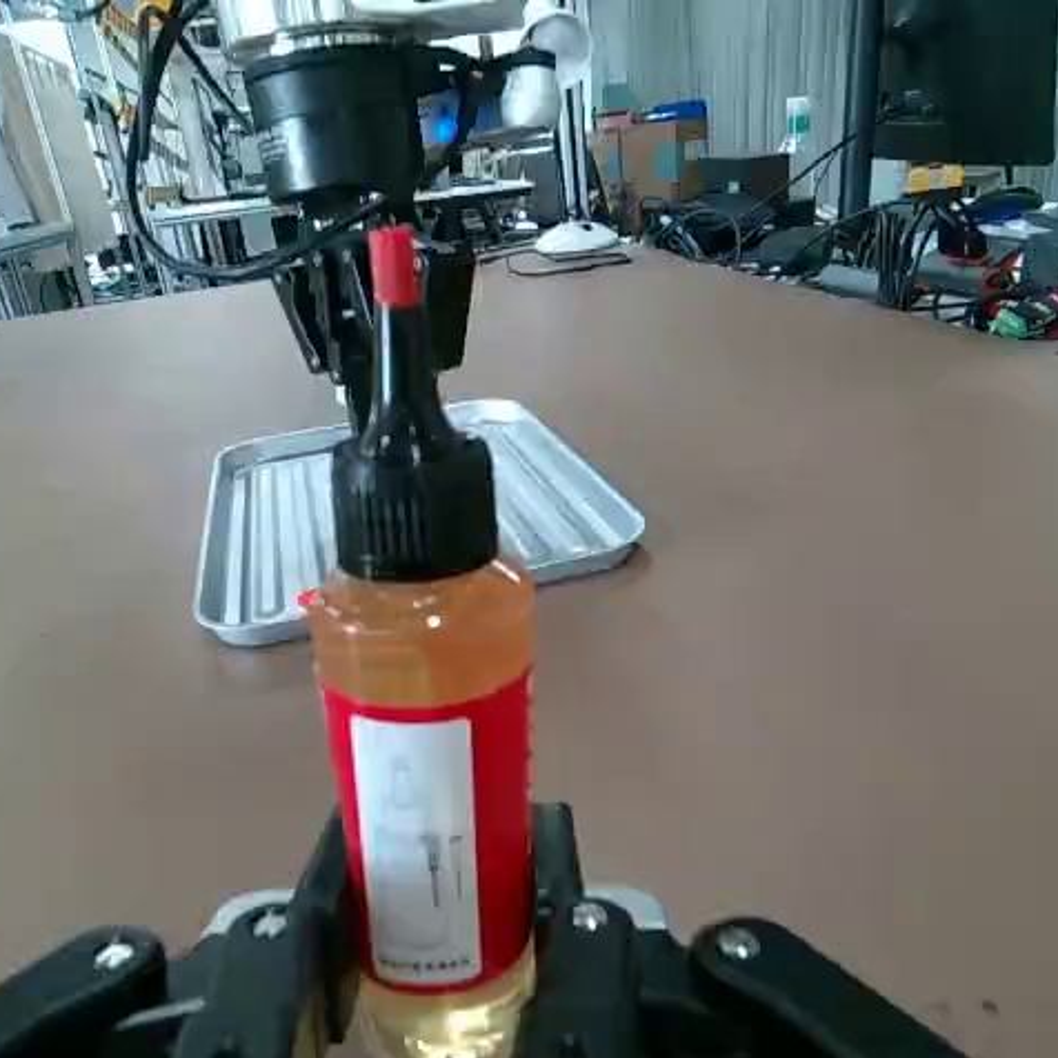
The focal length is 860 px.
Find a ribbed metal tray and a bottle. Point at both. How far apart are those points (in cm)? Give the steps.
Ribbed metal tray: pixel (267, 543), depth: about 43.3 cm
Bottle: pixel (421, 623), depth: about 10.7 cm
Difference across the image: about 10.9 cm
Depth difference = 43.3 - 10.7 = 32.6 cm
Distance = sqrt(difference across the image^2 + depth difference^2) = sqrt(10.9^2 + 32.6^2) = 34.4 cm
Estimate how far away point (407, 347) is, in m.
0.106
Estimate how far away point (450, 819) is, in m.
0.115
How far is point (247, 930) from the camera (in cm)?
10.8
